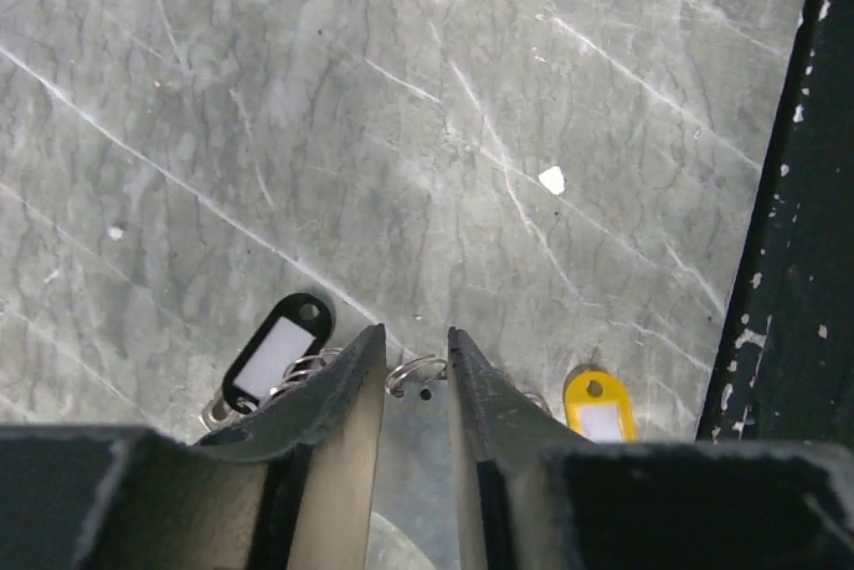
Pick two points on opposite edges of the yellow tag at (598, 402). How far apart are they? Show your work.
Real size ~ 2.4 cm
Endpoints: (564, 404), (631, 402)
Size in the image = sqrt((631 - 564)**2 + (404 - 402)**2) = 67 px
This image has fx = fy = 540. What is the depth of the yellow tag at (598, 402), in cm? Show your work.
Distance = focal length * real size / size in the image = 540 * 2.4 / 67 = 19.3 cm
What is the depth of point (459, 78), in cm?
19.3
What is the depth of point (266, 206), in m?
0.195
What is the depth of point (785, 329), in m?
0.191
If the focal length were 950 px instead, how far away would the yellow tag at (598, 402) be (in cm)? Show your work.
Distance = focal length * real size / size in the image = 950 * 2.4 / 67 = 34.0 cm
